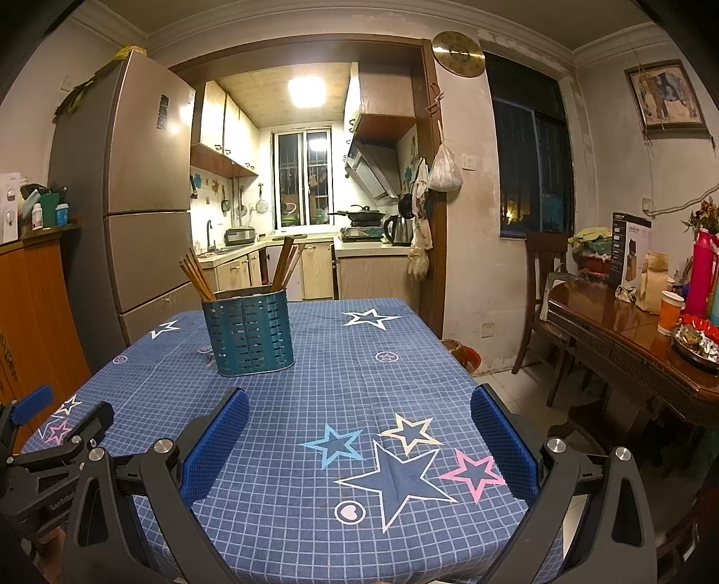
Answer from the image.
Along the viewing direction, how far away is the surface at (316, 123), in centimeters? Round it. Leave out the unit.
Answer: 300
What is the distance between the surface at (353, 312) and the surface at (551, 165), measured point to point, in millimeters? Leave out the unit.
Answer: 1849
